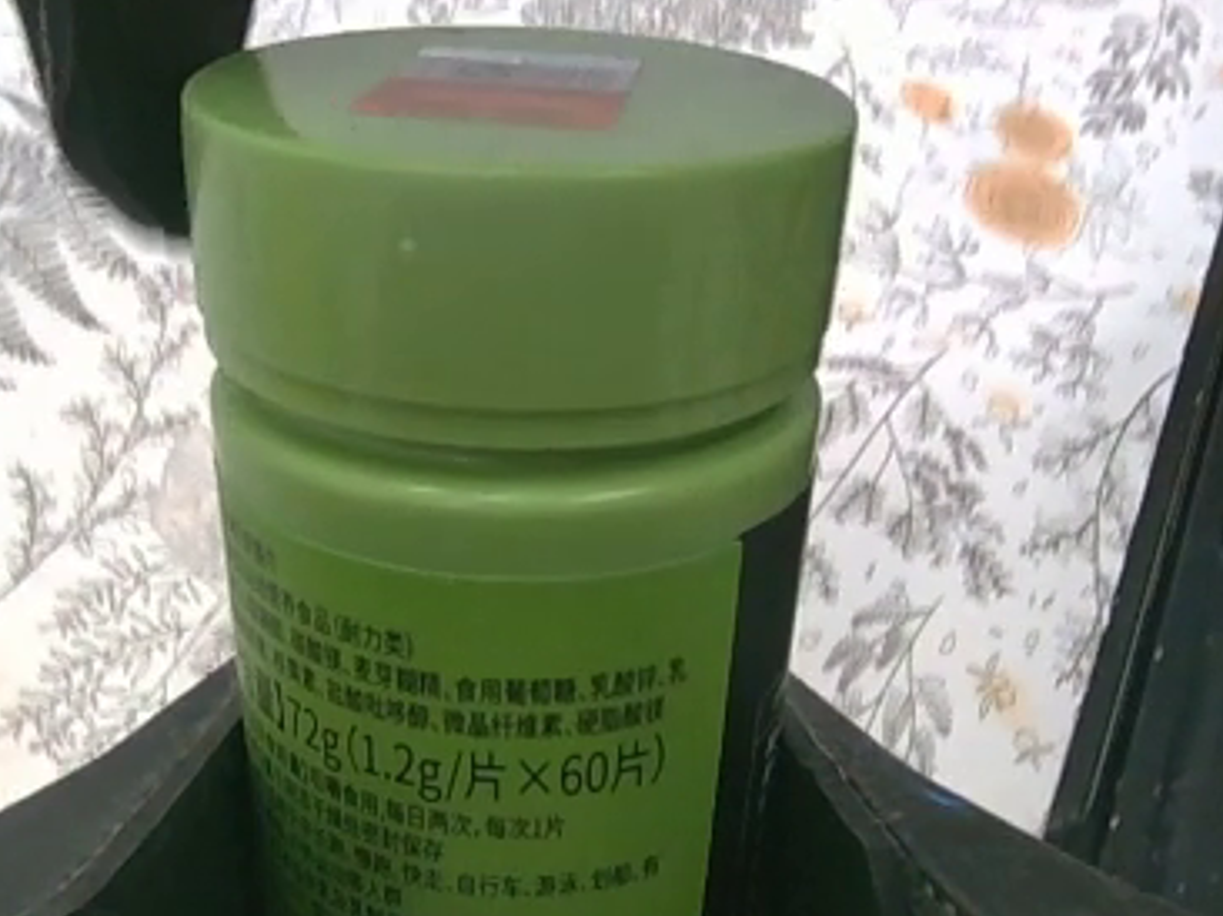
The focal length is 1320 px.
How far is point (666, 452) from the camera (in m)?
0.088
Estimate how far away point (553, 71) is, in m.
0.101
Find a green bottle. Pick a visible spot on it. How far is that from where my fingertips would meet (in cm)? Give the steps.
Where the fingertips would meet: pixel (512, 689), depth ≈ 14.9 cm
Green bottle: pixel (502, 549), depth ≈ 8.6 cm
Ahead = object depth - fingertip depth = 8.6 - 14.9 = -6.3 cm
Right of the fingertips ≈ 0.0 cm
Down from the fingertips ≈ -1.7 cm
Straight-line distance = √(ahead² + right² + down²) = √((-6.3)² + 0.0² + (-1.7)²) = 6.5 cm
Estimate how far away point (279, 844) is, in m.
0.112
